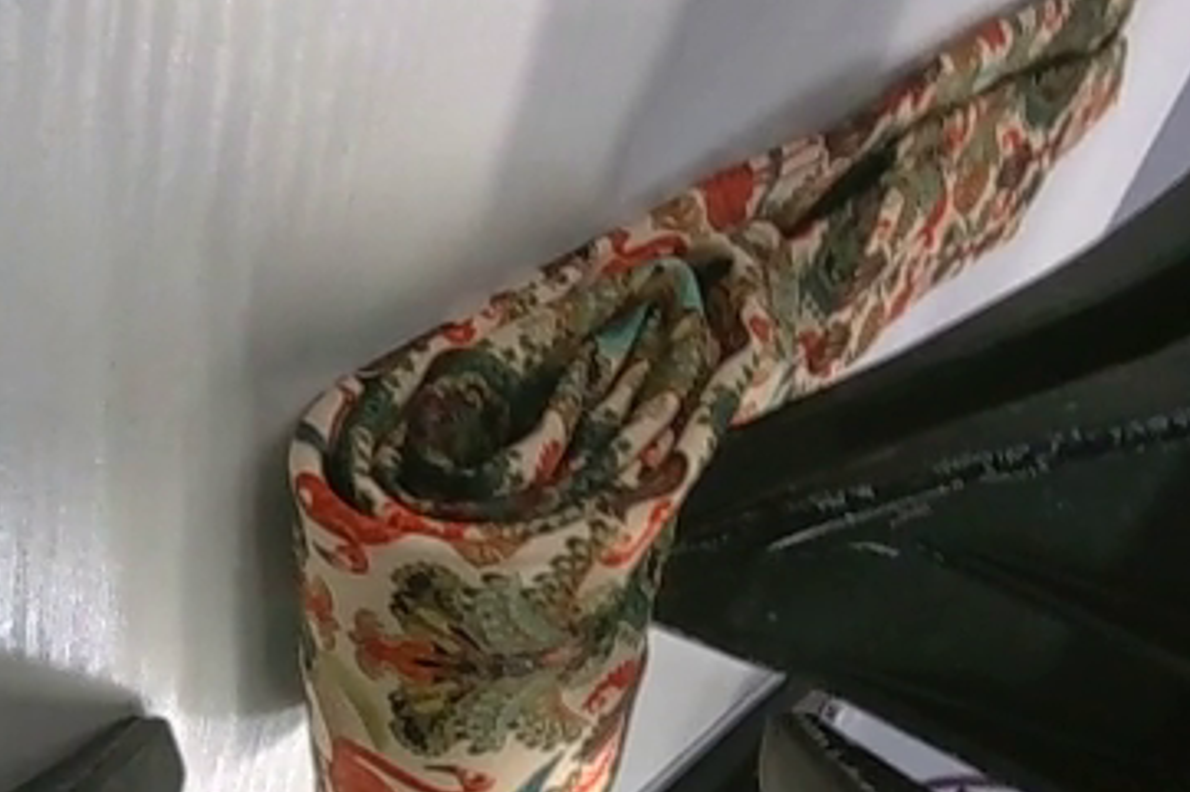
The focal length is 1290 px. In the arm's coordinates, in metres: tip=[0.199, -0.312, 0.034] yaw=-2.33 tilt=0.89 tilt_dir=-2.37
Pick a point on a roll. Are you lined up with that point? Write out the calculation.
Roll: pixel (471, 586)
Where the gripper would land if lowered vertically: (449, 715)
Offset right in the picture: about 0.001 m
Offset up in the picture: about 0.025 m
Picture right, in the arm's axes = (cos(yaw), sin(yaw)) = (cos(-2.33), sin(-2.33)) = (-0.688, -0.725)
Picture up, in the arm's axes = (-sin(yaw), cos(yaw)) = (0.725, -0.688)
Move = offset right * picture right + offset up * picture up = 0.001 * (-0.688, -0.725) + 0.025 * (0.725, -0.688) = (0.017, -0.018) m
Goal = tip + move = (0.199, -0.312) + (0.017, -0.018) = (0.216, -0.330) m
Distance to move = sqrt(0.017^2 + (-0.018)^2) = 0.025 m
Lined up (within 0.02 m)? 0.025 >= 0.02, so no
